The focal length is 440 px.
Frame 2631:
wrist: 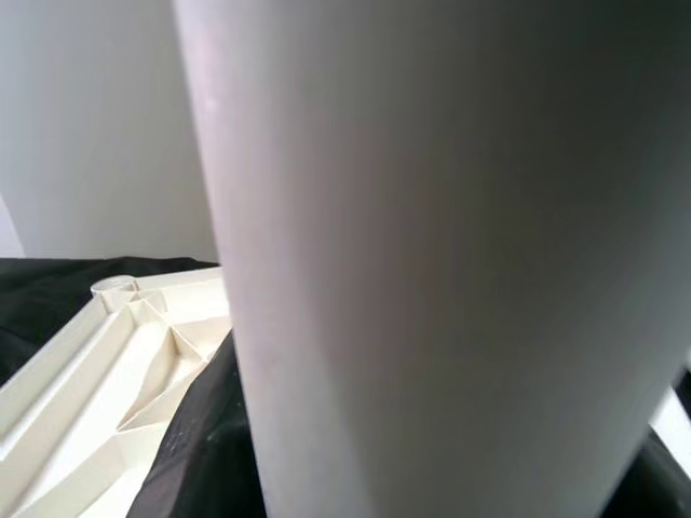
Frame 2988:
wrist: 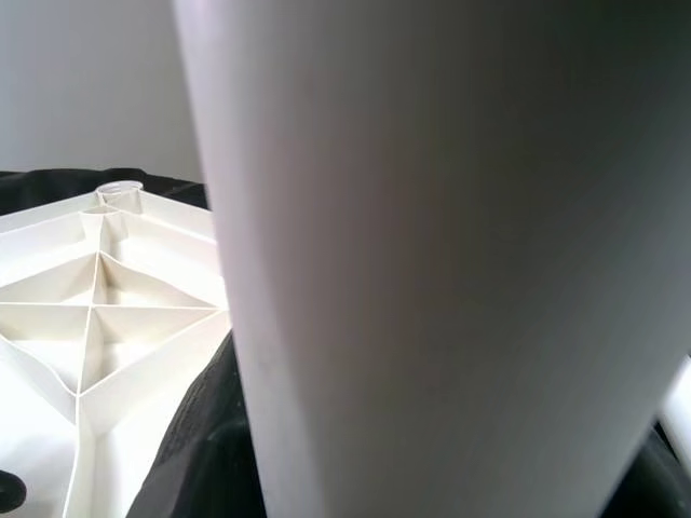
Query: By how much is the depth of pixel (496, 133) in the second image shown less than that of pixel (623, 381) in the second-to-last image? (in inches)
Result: 0.8
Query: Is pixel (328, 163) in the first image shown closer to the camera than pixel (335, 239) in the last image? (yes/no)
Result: No.
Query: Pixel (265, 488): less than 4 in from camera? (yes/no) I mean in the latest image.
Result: Yes.
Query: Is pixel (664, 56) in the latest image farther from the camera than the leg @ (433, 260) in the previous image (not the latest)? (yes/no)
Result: No.
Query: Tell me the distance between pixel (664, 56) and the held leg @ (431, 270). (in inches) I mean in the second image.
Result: 1.2
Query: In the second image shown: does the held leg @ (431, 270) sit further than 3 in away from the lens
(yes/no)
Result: No.
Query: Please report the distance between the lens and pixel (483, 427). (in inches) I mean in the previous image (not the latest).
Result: 2.3
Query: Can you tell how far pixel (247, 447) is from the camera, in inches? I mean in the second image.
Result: 2.5
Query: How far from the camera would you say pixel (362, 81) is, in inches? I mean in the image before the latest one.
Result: 2.1
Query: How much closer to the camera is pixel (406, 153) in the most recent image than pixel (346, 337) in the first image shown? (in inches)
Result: 0.8
